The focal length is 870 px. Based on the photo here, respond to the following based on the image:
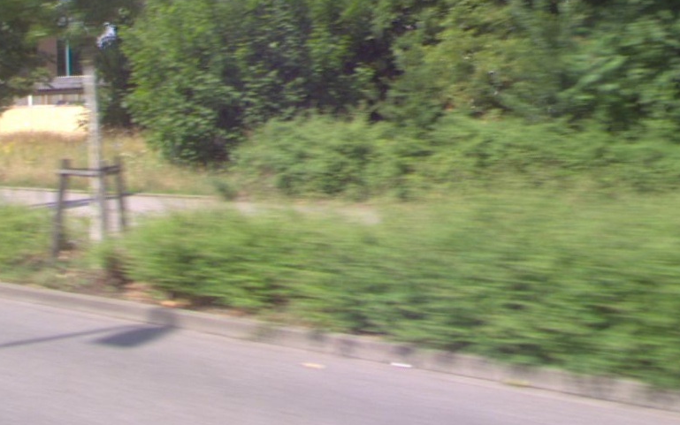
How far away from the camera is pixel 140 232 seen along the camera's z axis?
775cm

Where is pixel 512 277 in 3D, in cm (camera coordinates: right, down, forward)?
(107, 38, 551)

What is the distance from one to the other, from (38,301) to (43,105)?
35839 millimetres

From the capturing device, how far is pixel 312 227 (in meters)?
6.43

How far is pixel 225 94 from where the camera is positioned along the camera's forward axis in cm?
1883

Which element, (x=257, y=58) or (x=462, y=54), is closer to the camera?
(x=257, y=58)

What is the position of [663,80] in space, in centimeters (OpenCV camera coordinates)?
(419, -165, 1132)

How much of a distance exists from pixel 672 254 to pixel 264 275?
2.99 metres

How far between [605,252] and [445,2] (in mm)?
19543

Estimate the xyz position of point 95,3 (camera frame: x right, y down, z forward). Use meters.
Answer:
(-2.46, -2.01, 8.48)

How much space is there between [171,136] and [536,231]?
14.0m

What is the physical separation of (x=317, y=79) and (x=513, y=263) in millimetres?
15096

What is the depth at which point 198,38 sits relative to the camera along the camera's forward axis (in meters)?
18.4

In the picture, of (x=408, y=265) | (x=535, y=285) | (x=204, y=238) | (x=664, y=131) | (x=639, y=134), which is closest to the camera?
(x=535, y=285)

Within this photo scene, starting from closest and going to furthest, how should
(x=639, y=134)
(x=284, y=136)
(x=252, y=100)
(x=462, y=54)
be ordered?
(x=639, y=134) < (x=284, y=136) < (x=252, y=100) < (x=462, y=54)

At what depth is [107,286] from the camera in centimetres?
797

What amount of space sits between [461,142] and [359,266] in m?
7.06

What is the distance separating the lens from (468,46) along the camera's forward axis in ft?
75.5

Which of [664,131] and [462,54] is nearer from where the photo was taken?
[664,131]

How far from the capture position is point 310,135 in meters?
14.9

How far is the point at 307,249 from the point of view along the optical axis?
6.76 m

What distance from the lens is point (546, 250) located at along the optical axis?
5.55m
